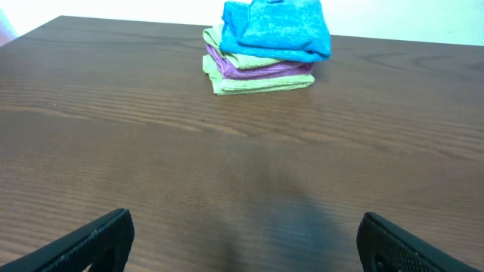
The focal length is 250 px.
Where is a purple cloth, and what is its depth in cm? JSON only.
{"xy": [286, 68], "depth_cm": 36.0}
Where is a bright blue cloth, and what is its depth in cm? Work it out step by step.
Location: (276, 29)
Opposite edges: (222, 31), (327, 31)
Apparent span = 327 - 222 = 105 px
Real span ≈ 14.4 cm
Distance from the camera = focal length × real span / apparent span = 250 × 14.4 / 105 = 34.3 cm
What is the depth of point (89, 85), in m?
0.390
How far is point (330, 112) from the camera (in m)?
0.352
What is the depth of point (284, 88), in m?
0.386
